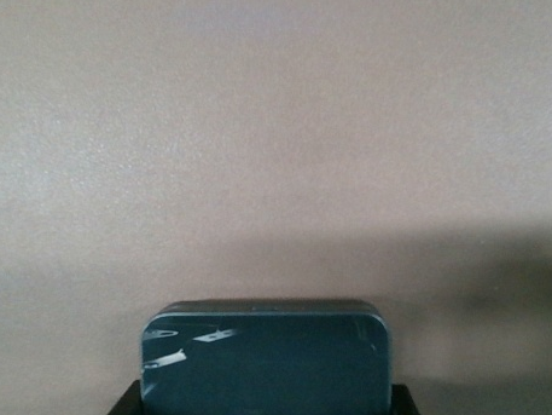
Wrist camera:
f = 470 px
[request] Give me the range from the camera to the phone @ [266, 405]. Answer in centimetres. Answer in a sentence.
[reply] The estimated depth of the phone @ [266, 405] from the camera is 13.3 centimetres.
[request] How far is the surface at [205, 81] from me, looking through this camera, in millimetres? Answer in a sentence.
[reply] The depth of the surface at [205, 81] is 159 millimetres.
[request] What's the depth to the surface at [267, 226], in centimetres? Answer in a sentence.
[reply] Along the camera's viewing axis, the surface at [267, 226] is 15.8 centimetres out.
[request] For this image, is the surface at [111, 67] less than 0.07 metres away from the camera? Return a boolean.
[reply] False
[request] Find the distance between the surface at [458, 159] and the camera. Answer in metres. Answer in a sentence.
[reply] From the viewpoint of this photo, the surface at [458, 159] is 0.156 metres away.
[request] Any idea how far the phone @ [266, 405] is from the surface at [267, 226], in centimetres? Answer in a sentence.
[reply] A straight line from the phone @ [266, 405] to the surface at [267, 226] would be 5.7 centimetres long.
